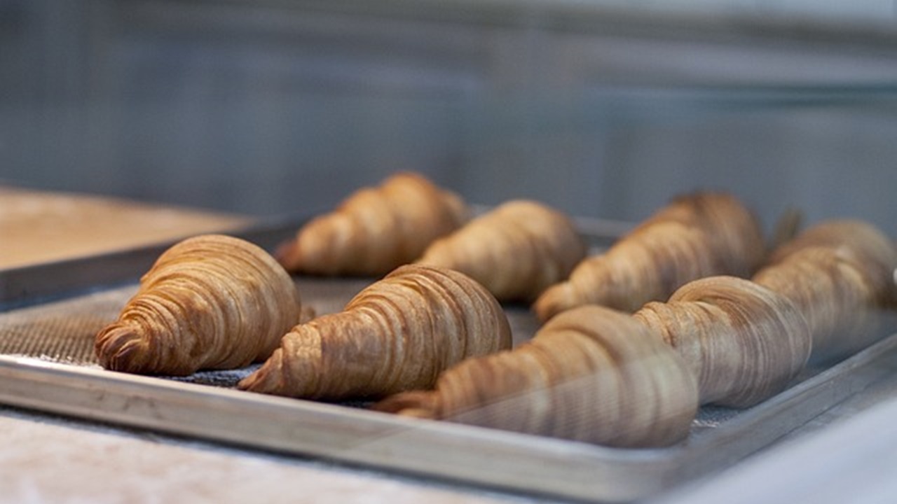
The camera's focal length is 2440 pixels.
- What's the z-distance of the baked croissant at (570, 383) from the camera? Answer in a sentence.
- That's 90.5 cm.
